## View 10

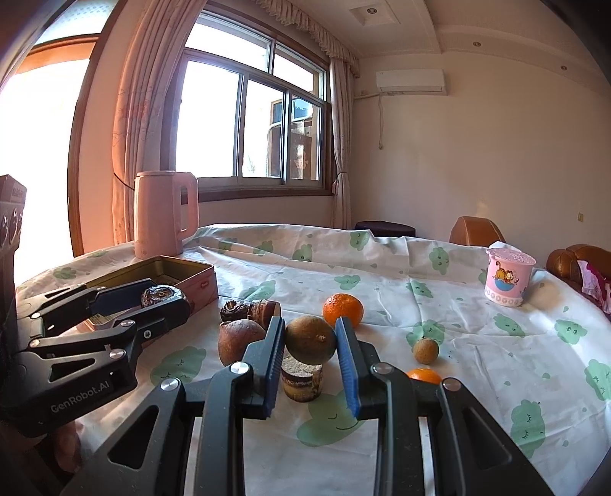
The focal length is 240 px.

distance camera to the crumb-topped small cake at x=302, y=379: 15 centimetres
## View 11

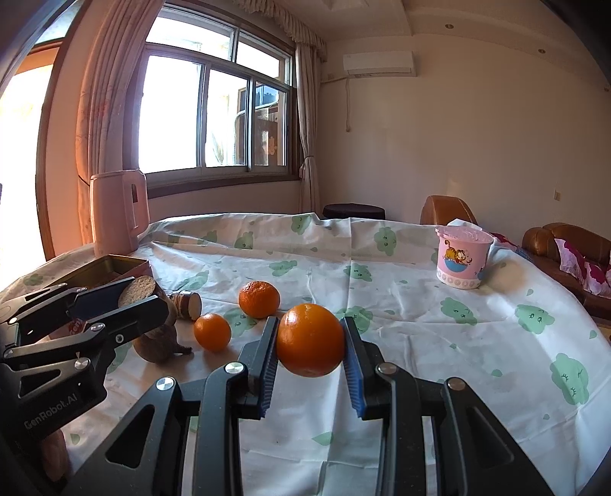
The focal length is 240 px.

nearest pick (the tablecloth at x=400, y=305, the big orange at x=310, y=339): the big orange
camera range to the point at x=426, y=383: 7 centimetres
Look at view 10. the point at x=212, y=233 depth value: 57 centimetres
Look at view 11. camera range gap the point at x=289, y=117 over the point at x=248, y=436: 198 centimetres
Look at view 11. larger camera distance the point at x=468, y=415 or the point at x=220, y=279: the point at x=220, y=279
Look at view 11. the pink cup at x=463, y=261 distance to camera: 30 centimetres
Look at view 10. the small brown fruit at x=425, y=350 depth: 19 centimetres
